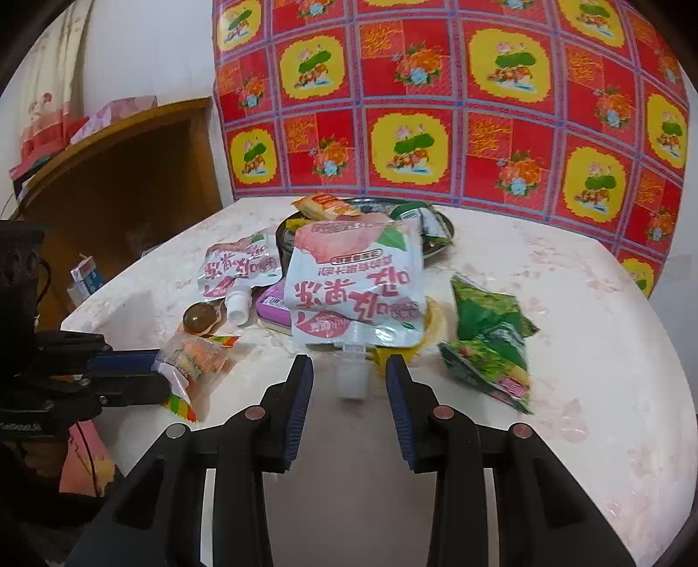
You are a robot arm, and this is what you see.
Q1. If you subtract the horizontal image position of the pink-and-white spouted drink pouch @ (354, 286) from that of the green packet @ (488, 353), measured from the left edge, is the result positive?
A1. Yes

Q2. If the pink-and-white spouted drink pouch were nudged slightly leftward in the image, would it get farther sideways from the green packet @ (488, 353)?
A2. Yes

